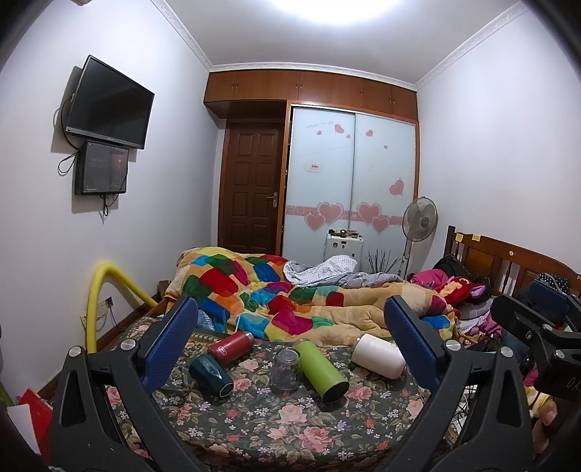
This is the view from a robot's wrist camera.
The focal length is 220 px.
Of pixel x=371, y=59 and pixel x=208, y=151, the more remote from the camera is pixel x=208, y=151.
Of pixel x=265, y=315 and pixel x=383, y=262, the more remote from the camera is pixel x=383, y=262.
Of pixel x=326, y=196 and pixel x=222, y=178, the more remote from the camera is pixel x=222, y=178.
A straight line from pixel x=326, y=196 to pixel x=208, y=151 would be 5.4 feet long.
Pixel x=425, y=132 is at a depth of 6.6 feet.
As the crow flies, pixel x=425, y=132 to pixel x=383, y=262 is 5.3 feet.
